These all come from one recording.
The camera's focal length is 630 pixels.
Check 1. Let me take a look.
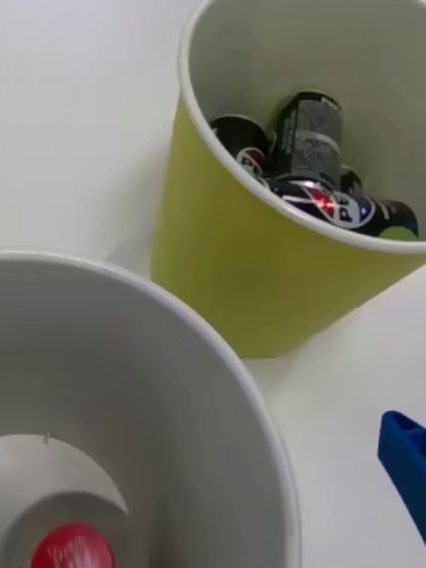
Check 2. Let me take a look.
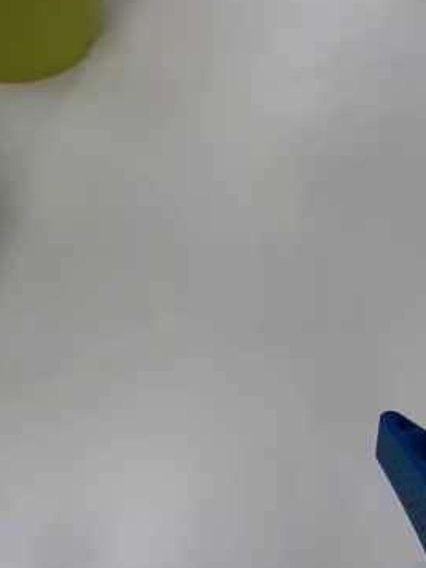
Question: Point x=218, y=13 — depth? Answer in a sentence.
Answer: Relative to the camera, point x=218, y=13 sits at a depth of 56.4 cm.

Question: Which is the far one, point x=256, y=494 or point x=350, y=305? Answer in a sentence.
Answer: For point x=256, y=494 versus point x=350, y=305, the deeper object is point x=350, y=305.

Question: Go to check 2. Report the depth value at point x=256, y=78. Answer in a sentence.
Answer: The image puts point x=256, y=78 at a depth of 52.7 cm.

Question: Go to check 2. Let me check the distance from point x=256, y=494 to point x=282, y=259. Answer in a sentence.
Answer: Point x=282, y=259 lies at a distance from point x=256, y=494 of about 16.0 cm.

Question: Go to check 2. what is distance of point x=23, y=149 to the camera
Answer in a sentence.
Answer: The distance from the camera to point x=23, y=149 is 46.8 cm.

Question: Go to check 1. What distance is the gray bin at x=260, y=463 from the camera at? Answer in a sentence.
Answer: Measured from the camera, the gray bin at x=260, y=463 is 25.6 cm away.

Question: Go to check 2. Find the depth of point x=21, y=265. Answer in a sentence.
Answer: The z-distance from the camera to point x=21, y=265 is 41.9 cm.

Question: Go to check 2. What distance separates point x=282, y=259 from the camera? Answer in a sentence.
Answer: The camera sees point x=282, y=259 at a depth of 44.3 cm.

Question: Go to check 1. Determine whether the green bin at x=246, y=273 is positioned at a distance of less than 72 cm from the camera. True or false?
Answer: True

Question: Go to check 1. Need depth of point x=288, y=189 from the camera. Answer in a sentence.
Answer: The camera sees point x=288, y=189 at a depth of 39.9 cm.

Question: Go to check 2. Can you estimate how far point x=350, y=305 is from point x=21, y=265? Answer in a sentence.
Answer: The distance of point x=21, y=265 from point x=350, y=305 is about 22.5 cm.

